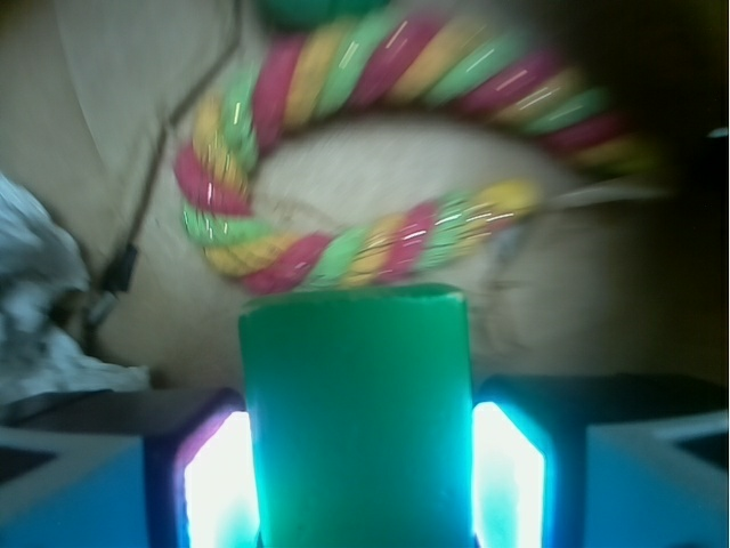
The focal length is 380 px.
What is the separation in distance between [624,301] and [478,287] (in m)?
0.053

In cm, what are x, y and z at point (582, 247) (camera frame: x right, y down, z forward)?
(7.9, -1.1, 12.2)

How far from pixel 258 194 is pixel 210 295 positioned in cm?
3.5

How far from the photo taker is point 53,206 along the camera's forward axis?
0.111m

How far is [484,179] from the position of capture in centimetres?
11.8

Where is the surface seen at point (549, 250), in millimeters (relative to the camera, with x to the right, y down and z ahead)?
(67, -10, 122)

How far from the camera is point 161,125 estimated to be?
0.112 metres

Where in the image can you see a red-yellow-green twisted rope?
(375, 244)

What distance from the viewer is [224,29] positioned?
0.366 feet

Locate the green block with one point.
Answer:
[356,389]

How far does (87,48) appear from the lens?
0.356 feet

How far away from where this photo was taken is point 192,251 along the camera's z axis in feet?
0.379

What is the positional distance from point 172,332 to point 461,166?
105 mm

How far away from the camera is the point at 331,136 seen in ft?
0.382

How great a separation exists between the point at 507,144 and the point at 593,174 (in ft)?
0.101

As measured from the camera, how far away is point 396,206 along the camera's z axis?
0.385 ft
